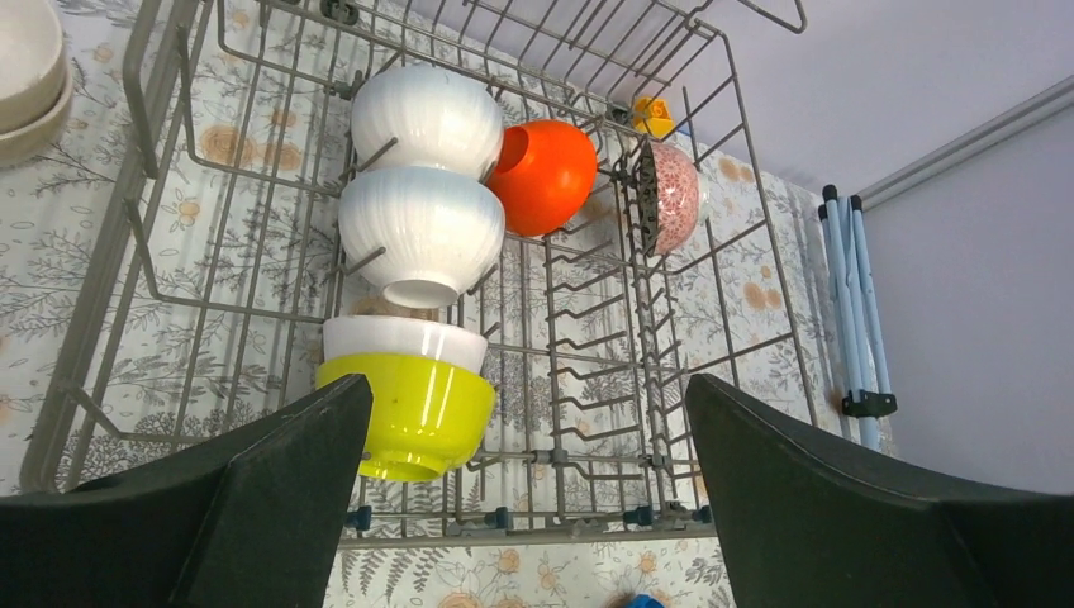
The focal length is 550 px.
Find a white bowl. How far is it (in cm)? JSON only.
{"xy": [423, 104], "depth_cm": 37.7}
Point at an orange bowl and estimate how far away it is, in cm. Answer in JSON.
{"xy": [542, 177], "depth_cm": 45.8}
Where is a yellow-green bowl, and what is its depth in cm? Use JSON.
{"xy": [435, 399], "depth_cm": 30.3}
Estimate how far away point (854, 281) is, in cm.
73.8
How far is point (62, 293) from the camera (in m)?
0.35
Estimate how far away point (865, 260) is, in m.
0.76
